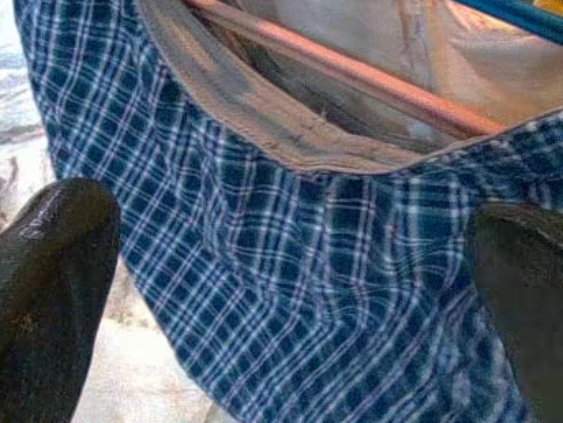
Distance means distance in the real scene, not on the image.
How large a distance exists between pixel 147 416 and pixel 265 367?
57.7cm

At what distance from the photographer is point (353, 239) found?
0.568ft

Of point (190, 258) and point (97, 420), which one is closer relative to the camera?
point (190, 258)

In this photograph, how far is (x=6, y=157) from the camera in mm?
1183

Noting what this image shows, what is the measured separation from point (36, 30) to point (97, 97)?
0.174 ft

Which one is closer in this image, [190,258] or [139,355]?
[190,258]

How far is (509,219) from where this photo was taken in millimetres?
92

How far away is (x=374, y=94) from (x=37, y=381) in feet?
0.477

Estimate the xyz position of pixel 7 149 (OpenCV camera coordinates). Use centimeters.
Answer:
(-61.4, -13.8, 120.0)

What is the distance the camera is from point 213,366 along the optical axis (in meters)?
0.333

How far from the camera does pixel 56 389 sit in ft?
0.245

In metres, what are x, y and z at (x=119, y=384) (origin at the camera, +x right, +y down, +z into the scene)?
(-0.244, 0.258, 0.831)

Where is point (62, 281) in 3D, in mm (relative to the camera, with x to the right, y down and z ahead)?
(-30, 9, 74)

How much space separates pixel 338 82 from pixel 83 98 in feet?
0.540

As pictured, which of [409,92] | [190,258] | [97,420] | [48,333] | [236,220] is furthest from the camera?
[97,420]

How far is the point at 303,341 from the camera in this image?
25.5 centimetres

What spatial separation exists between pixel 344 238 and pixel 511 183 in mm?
69

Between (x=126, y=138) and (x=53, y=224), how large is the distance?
0.223 meters

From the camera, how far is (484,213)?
10.0 cm

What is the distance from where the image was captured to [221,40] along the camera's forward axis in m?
0.220

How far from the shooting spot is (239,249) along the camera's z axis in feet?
0.768

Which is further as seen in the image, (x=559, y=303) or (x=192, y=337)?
(x=192, y=337)

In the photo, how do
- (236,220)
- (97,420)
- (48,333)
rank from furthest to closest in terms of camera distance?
(97,420), (236,220), (48,333)
